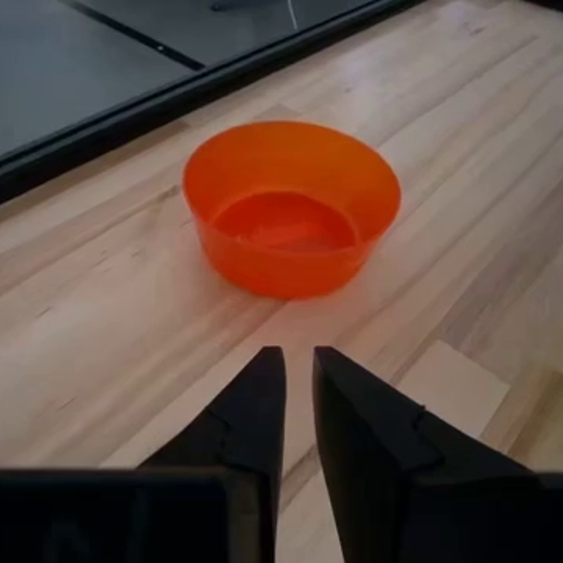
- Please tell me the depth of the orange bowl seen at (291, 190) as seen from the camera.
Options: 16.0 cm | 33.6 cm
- 33.6 cm
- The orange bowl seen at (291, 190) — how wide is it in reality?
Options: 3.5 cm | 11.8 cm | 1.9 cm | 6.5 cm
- 11.8 cm
